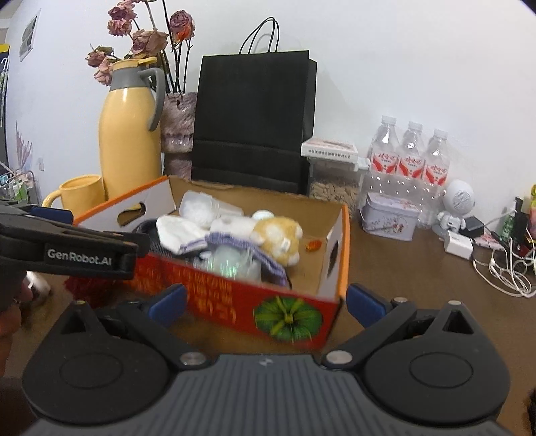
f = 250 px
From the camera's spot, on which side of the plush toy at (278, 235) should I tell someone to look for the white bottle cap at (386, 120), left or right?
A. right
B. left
A
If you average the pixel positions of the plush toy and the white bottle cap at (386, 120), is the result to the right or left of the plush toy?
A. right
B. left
A
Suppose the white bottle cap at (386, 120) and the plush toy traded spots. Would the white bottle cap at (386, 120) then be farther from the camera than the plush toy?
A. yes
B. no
B
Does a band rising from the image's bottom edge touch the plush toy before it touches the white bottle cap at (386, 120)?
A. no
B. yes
B
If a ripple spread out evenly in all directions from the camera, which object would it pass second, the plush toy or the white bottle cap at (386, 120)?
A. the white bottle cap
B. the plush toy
A
